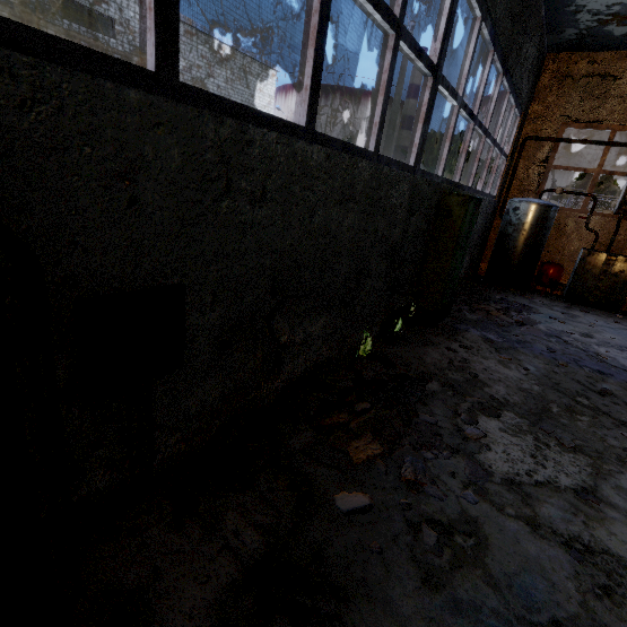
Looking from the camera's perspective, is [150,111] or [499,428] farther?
[499,428]

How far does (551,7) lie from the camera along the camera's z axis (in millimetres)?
8575

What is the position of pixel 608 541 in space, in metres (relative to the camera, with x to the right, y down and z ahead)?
(2.37, 1.83, 2.85)

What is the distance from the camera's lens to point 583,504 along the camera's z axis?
10.5ft

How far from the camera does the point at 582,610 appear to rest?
2305 millimetres

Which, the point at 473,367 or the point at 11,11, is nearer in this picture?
the point at 473,367

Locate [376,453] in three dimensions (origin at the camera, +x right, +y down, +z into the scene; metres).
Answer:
(0.58, 1.28, 3.28)

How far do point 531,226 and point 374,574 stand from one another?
11418 millimetres

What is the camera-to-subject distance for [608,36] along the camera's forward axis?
9.46 m

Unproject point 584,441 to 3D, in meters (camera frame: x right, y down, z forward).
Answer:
(3.14, 1.48, 4.13)

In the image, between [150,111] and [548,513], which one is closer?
[150,111]

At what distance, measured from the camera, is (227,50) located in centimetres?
2860

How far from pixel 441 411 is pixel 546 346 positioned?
4116mm

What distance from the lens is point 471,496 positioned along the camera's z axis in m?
3.09

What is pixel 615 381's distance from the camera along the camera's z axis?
590cm

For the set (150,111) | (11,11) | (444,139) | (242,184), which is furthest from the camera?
(11,11)

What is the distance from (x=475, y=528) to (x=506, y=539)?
0.23 m

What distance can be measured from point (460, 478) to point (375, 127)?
143 inches

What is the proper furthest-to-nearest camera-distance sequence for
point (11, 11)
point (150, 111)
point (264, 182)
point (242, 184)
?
point (11, 11)
point (264, 182)
point (242, 184)
point (150, 111)

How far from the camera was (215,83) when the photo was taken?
28.5m

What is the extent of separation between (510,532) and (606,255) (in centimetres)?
1081

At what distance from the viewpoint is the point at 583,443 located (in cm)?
409

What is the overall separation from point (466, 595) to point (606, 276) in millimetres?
11510
